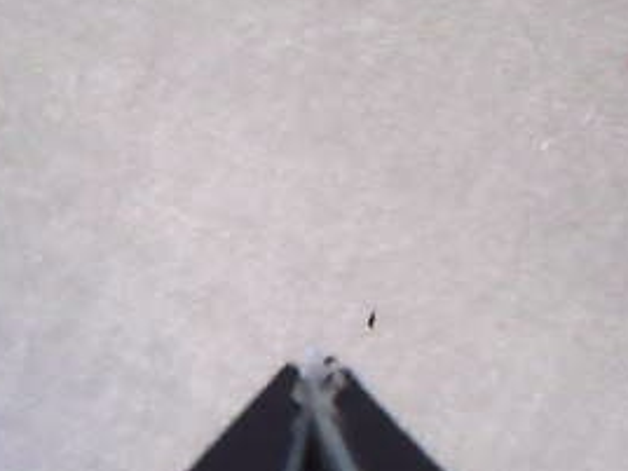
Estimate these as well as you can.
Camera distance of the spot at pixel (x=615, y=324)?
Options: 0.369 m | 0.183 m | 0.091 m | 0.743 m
0.369 m
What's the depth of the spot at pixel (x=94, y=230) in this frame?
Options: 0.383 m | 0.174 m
0.383 m
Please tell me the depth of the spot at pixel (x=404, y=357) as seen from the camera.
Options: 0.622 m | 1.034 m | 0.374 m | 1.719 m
0.374 m
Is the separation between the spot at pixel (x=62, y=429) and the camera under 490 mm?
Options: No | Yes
Yes
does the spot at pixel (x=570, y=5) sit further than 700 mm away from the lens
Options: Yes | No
No
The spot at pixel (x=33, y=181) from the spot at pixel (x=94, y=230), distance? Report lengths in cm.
2.9 cm.
